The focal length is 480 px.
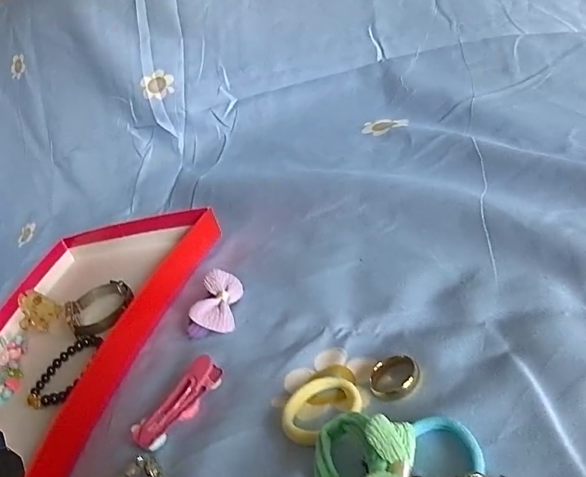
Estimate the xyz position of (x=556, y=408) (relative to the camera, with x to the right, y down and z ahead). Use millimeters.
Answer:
(99, 61, 151)

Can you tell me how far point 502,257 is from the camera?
241mm

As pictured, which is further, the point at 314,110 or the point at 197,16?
the point at 197,16

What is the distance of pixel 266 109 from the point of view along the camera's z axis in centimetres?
57.1

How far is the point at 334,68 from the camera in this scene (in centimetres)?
54.7

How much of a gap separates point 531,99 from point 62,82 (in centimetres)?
65.1

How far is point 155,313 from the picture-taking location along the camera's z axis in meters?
0.327

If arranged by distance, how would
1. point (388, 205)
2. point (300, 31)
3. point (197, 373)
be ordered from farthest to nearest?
1. point (300, 31)
2. point (388, 205)
3. point (197, 373)

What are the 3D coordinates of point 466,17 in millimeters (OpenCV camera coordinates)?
(173, -260, 475)

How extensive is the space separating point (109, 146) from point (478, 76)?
1.608 feet

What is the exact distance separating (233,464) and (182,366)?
0.093m

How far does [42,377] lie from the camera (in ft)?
1.062

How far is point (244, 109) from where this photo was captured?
0.584 m

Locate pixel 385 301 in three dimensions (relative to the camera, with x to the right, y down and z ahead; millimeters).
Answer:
(49, 33, 250)

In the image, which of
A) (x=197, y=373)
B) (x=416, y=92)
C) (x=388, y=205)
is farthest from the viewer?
(x=416, y=92)

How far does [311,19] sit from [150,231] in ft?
1.073

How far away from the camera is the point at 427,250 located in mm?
272

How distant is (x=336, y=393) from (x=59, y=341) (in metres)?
0.271

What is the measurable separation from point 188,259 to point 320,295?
0.437 ft

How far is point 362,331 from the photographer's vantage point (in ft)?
0.784

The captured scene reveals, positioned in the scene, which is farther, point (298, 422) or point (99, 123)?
point (99, 123)

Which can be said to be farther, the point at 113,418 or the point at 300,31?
the point at 300,31

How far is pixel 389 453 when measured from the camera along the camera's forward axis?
147mm
